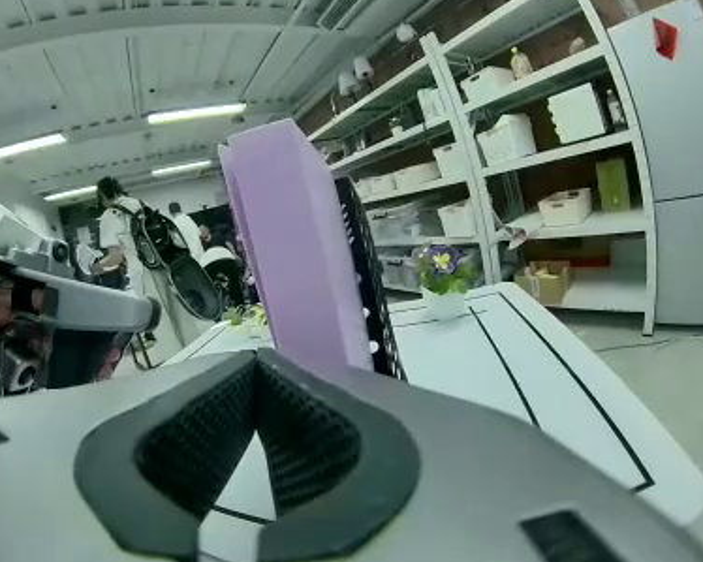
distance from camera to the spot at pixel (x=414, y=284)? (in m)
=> 2.676 metres.
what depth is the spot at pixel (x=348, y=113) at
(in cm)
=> 250.8 centimetres.
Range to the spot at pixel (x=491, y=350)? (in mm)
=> 495 millimetres.
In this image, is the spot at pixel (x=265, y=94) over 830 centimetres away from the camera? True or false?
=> False.
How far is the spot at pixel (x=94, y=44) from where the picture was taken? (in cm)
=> 115.5 centimetres.
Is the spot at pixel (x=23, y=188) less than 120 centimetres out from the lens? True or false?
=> False.
